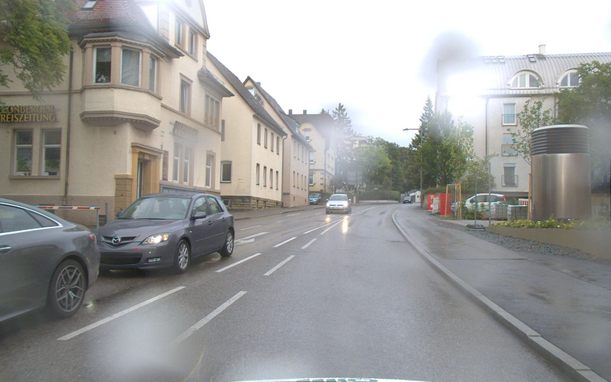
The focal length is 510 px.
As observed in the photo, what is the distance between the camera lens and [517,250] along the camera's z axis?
518 inches

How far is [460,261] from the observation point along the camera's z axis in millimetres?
11192

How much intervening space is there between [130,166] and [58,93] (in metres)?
4.54

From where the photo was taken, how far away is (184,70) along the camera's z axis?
1065 inches

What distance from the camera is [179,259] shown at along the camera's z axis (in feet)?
29.6

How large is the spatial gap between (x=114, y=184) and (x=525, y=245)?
16150 mm

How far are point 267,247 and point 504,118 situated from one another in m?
41.4

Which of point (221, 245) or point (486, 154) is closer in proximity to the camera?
point (221, 245)

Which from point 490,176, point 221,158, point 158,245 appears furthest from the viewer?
point 490,176

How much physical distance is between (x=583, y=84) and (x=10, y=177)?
141ft

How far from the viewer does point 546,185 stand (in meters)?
16.7

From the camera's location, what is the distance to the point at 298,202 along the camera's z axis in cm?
5547

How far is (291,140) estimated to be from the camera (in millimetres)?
52738

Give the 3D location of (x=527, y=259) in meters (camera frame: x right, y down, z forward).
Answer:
(4.85, 1.54, 11.50)

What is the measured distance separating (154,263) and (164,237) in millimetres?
449

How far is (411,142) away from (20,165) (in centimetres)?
4884

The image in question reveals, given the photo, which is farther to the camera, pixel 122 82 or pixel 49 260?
pixel 122 82

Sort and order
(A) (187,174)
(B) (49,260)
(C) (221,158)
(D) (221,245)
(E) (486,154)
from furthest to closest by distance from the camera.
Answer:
(E) (486,154) > (C) (221,158) > (A) (187,174) > (D) (221,245) > (B) (49,260)

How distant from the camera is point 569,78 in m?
49.5

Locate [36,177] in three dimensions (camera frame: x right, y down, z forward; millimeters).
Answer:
(-11878, -430, 22243)

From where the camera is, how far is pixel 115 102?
21.3 metres

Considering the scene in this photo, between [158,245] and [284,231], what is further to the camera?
[284,231]

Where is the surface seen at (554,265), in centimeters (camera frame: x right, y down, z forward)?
(512, 154, 1077)
